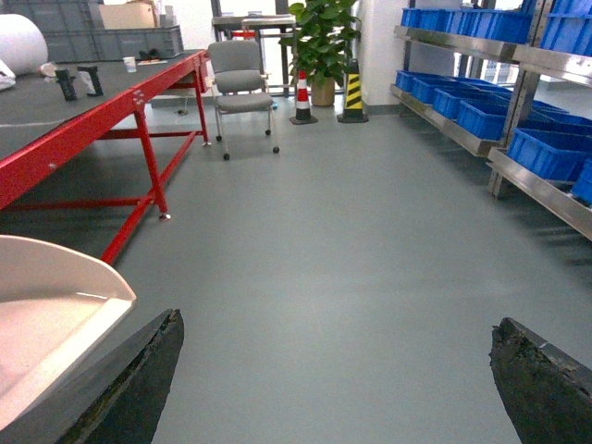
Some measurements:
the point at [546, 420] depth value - 7.8 centimeters
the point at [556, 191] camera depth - 168.8 centimeters
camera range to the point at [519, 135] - 199.4 centimeters
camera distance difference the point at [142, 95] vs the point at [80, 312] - 172.3 centimeters
